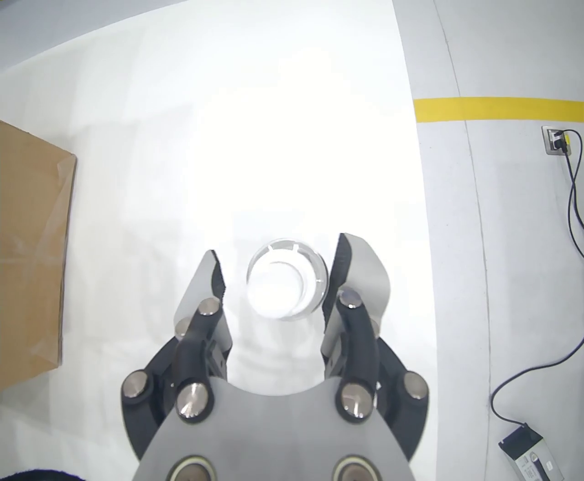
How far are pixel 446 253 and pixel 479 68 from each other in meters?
0.796

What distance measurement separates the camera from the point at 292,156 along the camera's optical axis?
0.199m

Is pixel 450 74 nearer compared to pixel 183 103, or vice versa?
pixel 183 103

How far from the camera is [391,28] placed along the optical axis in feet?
0.637

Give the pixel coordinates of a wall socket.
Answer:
(550, 138)

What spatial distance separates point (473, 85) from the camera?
82.7cm

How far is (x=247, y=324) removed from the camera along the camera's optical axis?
194mm

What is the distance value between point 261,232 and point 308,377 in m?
0.131

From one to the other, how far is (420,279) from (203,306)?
0.171 m

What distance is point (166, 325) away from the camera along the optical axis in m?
0.202

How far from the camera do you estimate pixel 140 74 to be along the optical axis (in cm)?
22.0

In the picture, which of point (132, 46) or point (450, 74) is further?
point (450, 74)

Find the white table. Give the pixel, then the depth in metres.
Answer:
[293, 135], 0.200 metres

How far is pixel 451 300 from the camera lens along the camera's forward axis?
775 mm

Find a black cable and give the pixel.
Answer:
(573, 181)

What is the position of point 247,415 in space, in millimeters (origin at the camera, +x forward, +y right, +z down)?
(53, -10, 44)

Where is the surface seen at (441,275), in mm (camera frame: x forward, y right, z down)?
(788, 556, 142)

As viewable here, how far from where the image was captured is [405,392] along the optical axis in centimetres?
6.1

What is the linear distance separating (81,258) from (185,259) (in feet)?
0.386
